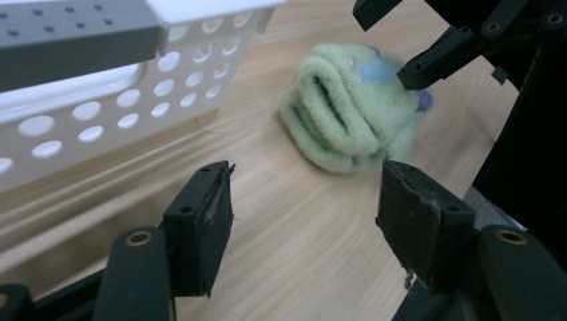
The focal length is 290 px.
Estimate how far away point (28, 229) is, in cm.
10.7
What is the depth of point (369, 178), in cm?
19.6
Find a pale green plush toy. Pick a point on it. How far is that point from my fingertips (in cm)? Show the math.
Where the fingertips would meet: at (309, 177), depth ~ 11.2 cm
Pale green plush toy: at (353, 115), depth ~ 15.9 cm
Ahead = object depth - fingertip depth = 15.9 - 11.2 = 4.7 cm
Right of the fingertips ~ 2.9 cm
Down from the fingertips ~ -3.1 cm
Distance = sqrt(ahead**2 + right**2 + down**2) = sqrt(4.7**2 + 2.9**2 + (-3.1)**2) = 6.3 cm
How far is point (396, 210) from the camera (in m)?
0.087
